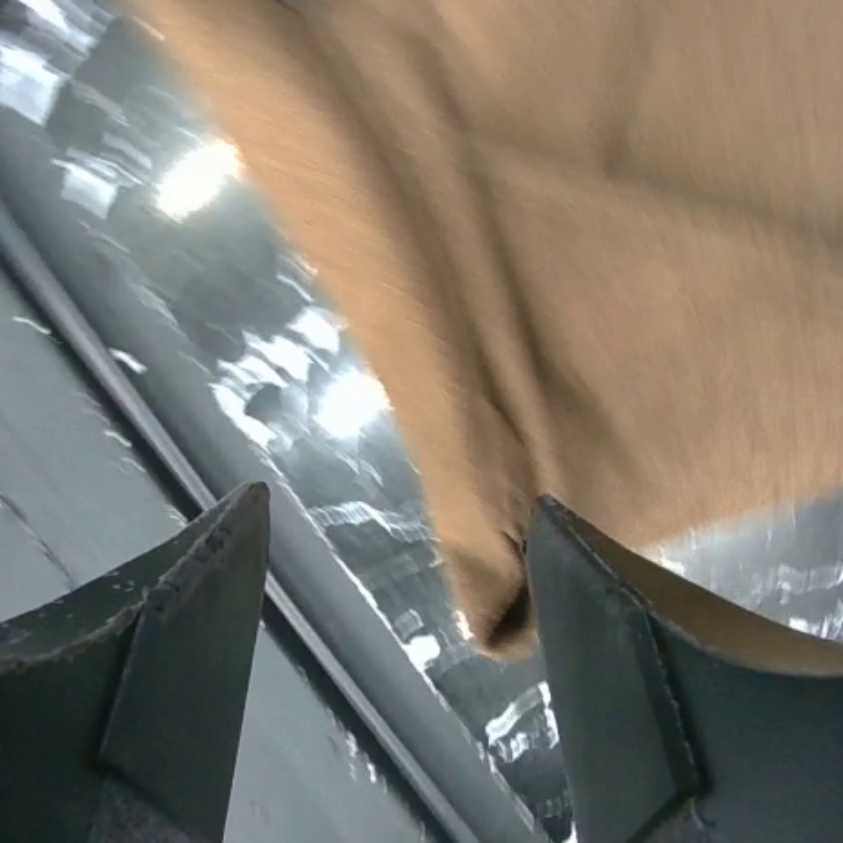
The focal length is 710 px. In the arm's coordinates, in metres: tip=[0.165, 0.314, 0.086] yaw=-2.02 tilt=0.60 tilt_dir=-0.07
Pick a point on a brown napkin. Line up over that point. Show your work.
Brown napkin: pixel (631, 224)
Where the gripper would land: (436, 430)
Offset right in the picture ≈ 0.048 m
Offset up in the picture ≈ 0.054 m
Picture right, in the arm's axes = (cos(yaw), sin(yaw)) = (cos(-2.02), sin(-2.02)) = (-0.434, -0.901)
Picture up, in the arm's axes = (-sin(yaw), cos(yaw)) = (0.901, -0.434)
Move = offset right * picture right + offset up * picture up = 0.048 * (-0.434, -0.901) + 0.054 * (0.901, -0.434) = (0.028, -0.067) m
New position = tip + move = (0.165, 0.314) + (0.028, -0.067) = (0.193, 0.247) m
Distance to move = sqrt(0.028^2 + (-0.067)^2) = 0.073 m
Already lined up (within 0.02 m)? 0.073 >= 0.02, so no
